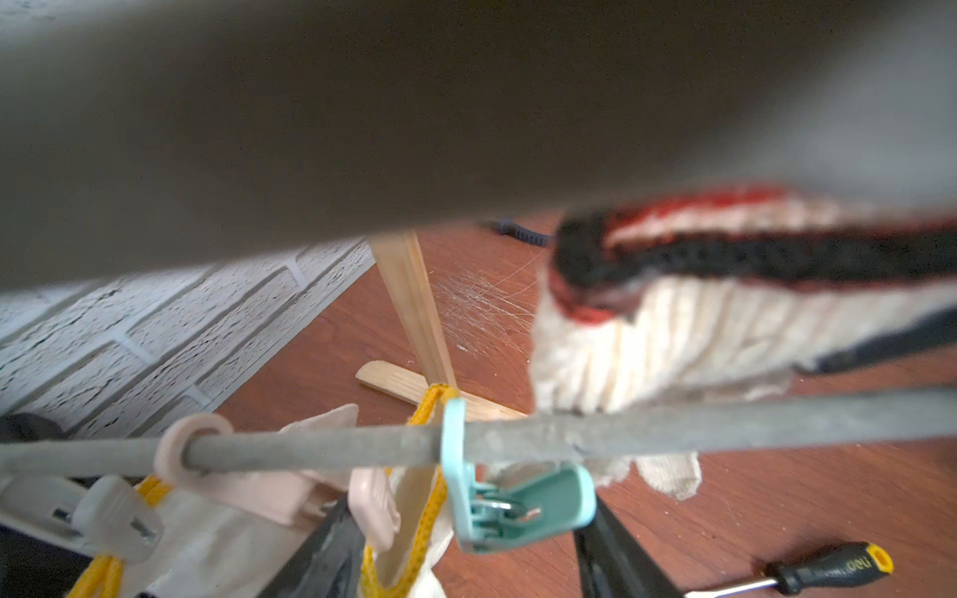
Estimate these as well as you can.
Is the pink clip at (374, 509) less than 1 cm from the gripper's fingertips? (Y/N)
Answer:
N
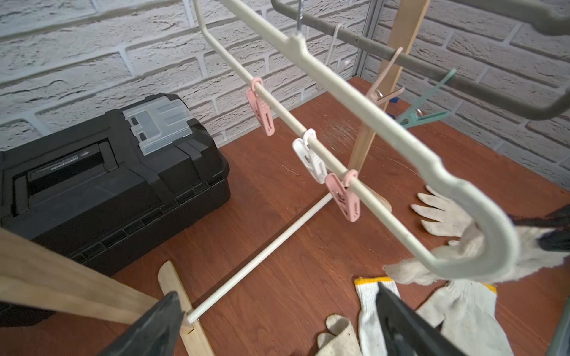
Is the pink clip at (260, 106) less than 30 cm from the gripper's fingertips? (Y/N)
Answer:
Y
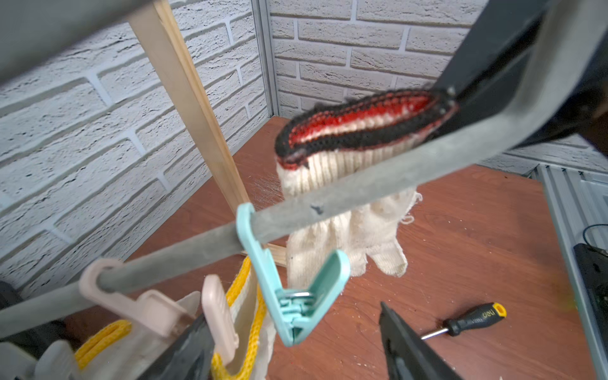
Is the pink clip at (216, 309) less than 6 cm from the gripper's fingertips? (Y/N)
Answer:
Y
